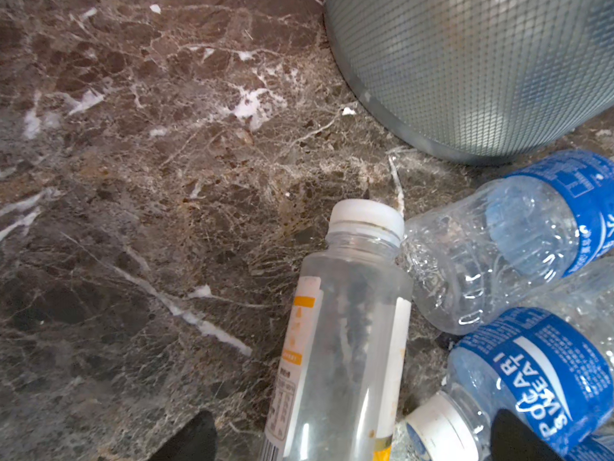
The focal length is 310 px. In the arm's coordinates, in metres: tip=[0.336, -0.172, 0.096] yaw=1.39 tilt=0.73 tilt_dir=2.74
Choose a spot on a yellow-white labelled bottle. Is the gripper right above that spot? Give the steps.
Yellow-white labelled bottle: pixel (338, 366)
Spot straight below the gripper: (333, 405)
Error right in the image: about 0.002 m
Error up in the image: about 0.015 m
Image right, in the arm's axes = (cos(yaw), sin(yaw)) = (cos(1.39), sin(1.39)) = (0.180, 0.984)
Image up, in the arm's axes = (-sin(yaw), cos(yaw)) = (-0.984, 0.180)
Move = error right * image right + error up * image up = 0.002 * (0.180, 0.984) + 0.015 * (-0.984, 0.180) = (-0.014, 0.005) m
Target = tip + move = (0.336, -0.172) + (-0.014, 0.005) = (0.322, -0.167) m
Distance to move = sqrt((-0.014)^2 + 0.005^2) = 0.015 m
Lined up (within 0.02 m)? 0.015 < 0.02, so yes
